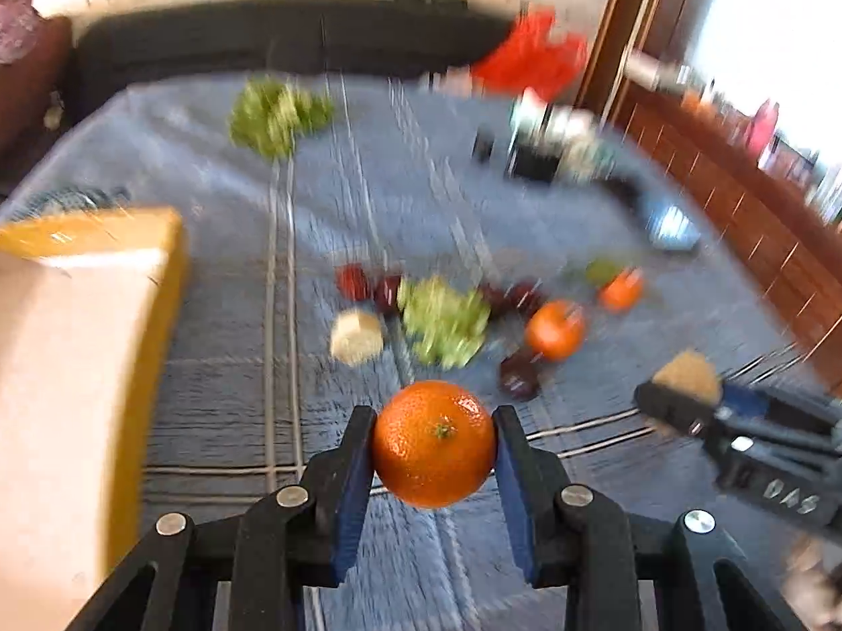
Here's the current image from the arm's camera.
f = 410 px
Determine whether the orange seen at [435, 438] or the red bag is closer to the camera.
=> The orange.
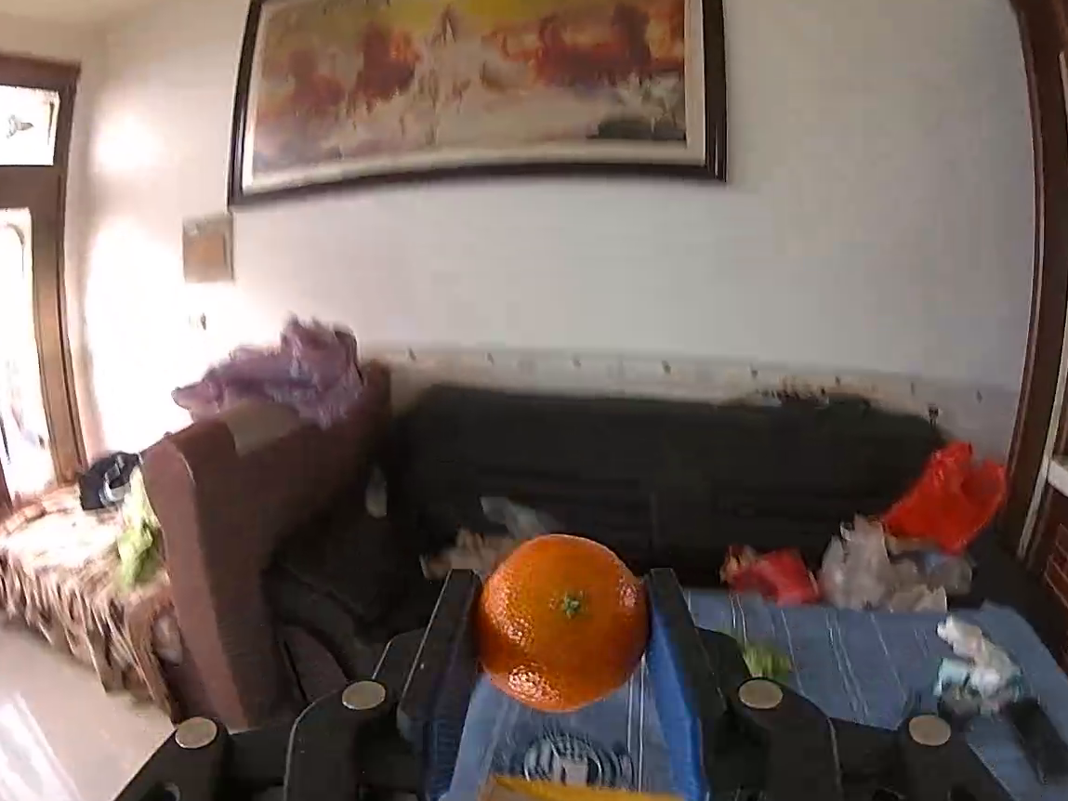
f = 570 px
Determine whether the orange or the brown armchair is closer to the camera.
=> The orange.
